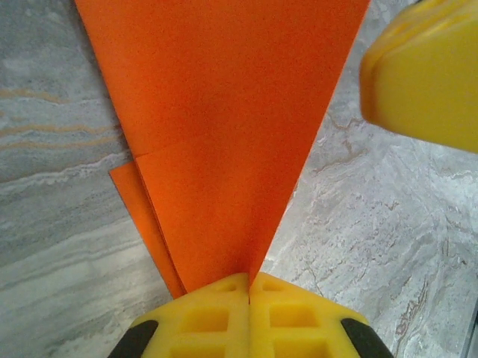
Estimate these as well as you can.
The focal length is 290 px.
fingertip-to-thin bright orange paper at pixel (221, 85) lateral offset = left 0.008 meters
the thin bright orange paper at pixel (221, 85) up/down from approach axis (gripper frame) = up 0.059 meters
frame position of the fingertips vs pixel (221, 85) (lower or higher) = lower
